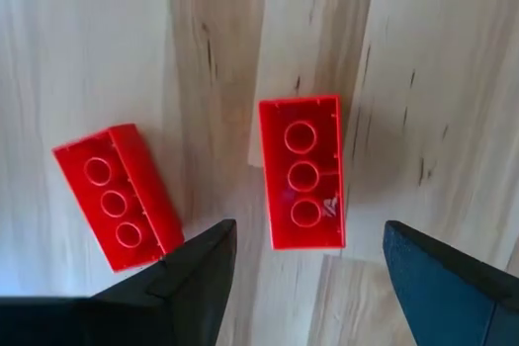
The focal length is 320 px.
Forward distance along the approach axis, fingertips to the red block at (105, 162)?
3.9 cm
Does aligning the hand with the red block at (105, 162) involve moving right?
no
